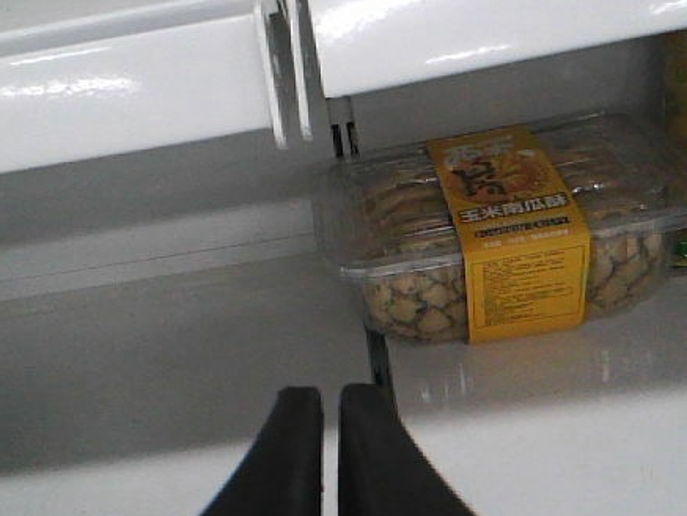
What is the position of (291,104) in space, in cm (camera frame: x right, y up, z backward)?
(-1.4, 4.0, -20.3)

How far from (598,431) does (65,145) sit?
1.140 ft

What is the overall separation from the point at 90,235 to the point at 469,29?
509 millimetres

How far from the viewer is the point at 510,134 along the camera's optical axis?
1.833 feet

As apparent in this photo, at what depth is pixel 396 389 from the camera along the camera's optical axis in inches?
19.60

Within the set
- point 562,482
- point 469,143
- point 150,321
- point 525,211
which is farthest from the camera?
point 150,321

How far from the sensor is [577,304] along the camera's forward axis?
0.49 meters

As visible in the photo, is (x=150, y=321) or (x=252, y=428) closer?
(x=252, y=428)

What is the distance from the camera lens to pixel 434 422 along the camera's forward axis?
1.540ft

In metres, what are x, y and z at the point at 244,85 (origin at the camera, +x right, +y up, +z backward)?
(-0.026, 0.045, -0.200)

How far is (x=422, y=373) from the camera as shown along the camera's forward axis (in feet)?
1.66

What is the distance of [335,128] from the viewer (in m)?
0.59

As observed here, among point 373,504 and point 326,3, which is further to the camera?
point 326,3

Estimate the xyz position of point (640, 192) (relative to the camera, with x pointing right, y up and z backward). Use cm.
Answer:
(18.0, 4.0, -47.8)

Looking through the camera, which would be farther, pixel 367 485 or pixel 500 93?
pixel 500 93

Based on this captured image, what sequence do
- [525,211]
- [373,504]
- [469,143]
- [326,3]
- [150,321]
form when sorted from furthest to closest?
[150,321] > [469,143] > [525,211] > [326,3] > [373,504]

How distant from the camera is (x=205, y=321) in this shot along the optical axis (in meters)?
0.59

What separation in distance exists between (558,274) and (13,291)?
17.84 inches

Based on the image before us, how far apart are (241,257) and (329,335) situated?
0.13 m

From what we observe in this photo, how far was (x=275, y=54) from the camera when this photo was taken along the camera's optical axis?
0.20 m

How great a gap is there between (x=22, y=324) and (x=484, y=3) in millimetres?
549

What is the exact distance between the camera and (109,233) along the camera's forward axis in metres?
0.63

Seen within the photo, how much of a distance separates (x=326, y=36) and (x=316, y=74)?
0.02m
